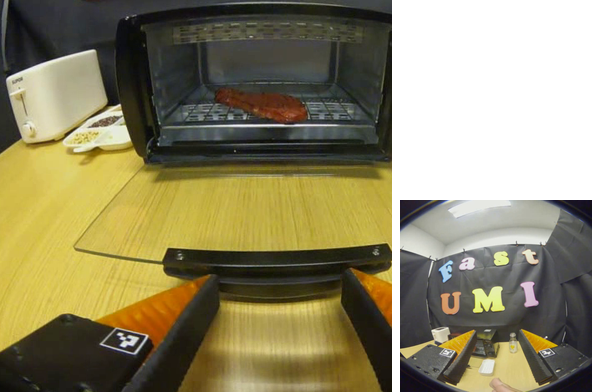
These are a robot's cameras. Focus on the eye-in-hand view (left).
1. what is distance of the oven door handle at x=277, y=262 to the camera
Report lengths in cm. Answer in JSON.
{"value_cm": 13.9}
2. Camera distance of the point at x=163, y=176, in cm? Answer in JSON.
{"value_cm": 29.8}
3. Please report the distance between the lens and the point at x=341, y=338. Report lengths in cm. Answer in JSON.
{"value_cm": 12.3}
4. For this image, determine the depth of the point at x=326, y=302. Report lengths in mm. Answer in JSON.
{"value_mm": 147}
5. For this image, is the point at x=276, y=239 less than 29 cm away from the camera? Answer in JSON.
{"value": true}
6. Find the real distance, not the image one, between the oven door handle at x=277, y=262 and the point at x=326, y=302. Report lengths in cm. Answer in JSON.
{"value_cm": 5.3}
